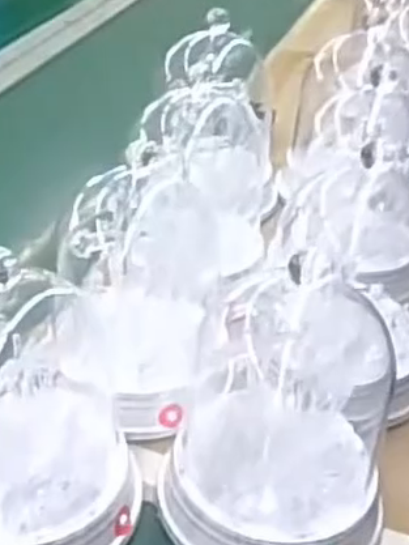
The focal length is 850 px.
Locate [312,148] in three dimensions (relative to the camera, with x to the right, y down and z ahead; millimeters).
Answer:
(103, -119, 831)

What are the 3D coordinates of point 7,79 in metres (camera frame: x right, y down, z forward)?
(-0.298, -0.291, 1.279)

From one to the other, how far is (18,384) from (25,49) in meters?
0.888

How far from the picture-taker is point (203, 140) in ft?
2.585

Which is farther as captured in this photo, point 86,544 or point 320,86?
point 320,86

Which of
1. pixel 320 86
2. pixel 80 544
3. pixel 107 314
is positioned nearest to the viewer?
pixel 80 544

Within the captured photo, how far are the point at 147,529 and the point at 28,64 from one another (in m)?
0.928

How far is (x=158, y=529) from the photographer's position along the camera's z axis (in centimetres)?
57.5

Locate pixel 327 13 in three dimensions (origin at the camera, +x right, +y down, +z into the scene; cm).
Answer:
(23.0, -48.8, 164.3)

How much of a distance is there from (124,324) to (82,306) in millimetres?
38

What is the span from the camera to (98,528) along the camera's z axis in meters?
0.531

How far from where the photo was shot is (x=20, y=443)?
0.539 m

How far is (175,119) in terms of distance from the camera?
2.517 feet

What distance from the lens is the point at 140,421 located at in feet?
2.068

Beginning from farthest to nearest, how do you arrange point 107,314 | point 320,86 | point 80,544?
1. point 320,86
2. point 107,314
3. point 80,544

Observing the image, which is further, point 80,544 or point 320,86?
point 320,86

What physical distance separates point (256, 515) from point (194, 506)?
0.140 feet

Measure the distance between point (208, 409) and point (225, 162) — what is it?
30.3cm

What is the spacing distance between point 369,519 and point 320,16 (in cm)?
125.1

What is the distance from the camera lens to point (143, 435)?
627 millimetres

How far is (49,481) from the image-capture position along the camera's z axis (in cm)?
53.4

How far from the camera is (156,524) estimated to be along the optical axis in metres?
0.578
